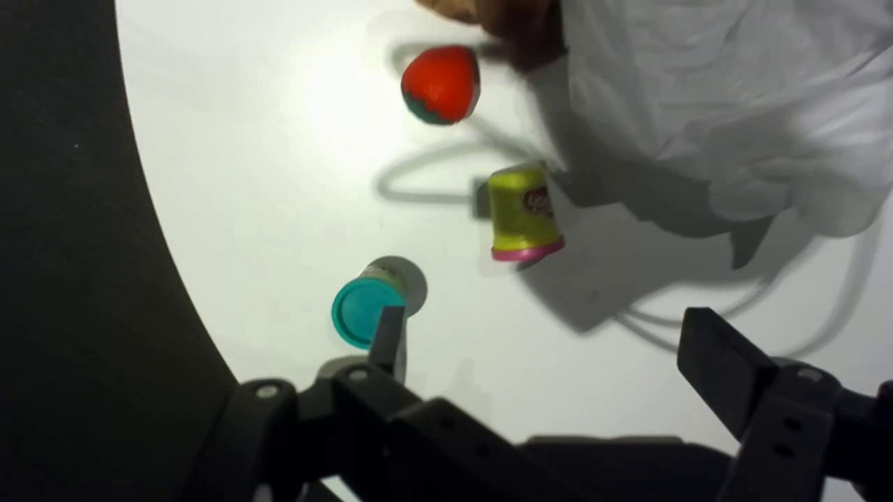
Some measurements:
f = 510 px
<question>What's the actual width across the red strawberry? Answer in a sentence.</question>
<answer>Measured across, the red strawberry comes to 51 mm.</answer>
<question>Range to the red strawberry? Answer in a sentence.</question>
<answer>The estimated depth of the red strawberry from the camera is 293 mm.</answer>
